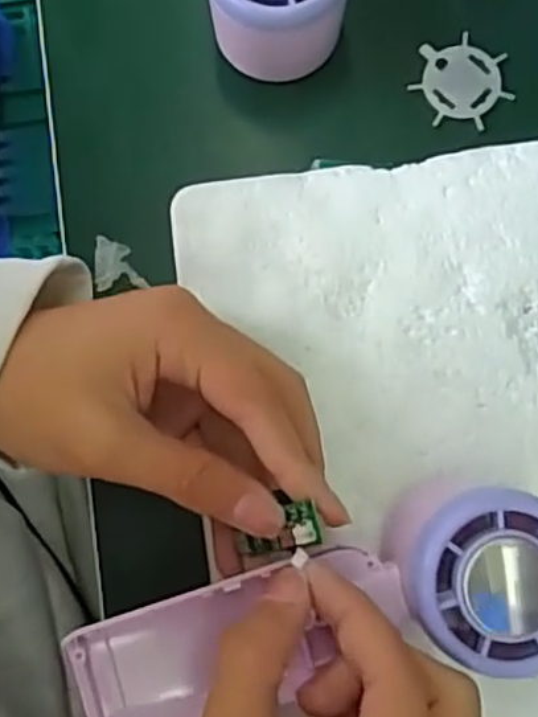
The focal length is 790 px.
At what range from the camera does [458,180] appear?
32.2cm

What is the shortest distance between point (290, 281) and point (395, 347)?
49 millimetres

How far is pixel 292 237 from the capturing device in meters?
0.320

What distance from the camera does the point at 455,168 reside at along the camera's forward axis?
32.3 centimetres

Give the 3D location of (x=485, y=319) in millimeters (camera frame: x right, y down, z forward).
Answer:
(85, -16, 316)

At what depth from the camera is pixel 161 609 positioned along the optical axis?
0.265 metres

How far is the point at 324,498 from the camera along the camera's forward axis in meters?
0.263

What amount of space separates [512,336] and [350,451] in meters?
0.078

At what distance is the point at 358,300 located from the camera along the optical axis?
1.038 feet

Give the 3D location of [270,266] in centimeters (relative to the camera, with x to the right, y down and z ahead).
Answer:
(0.0, -3.8, 31.8)

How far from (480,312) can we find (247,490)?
4.73 inches

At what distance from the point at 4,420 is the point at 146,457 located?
0.158 feet

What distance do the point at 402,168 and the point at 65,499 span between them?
288 mm

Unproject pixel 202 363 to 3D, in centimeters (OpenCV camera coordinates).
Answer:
(-2.2, 0.1, 26.2)

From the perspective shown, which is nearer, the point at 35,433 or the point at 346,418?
the point at 35,433

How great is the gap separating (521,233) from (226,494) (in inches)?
6.22

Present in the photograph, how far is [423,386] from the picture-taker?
1.026 ft

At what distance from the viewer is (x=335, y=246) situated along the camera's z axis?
32.0 centimetres

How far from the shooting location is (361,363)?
314mm
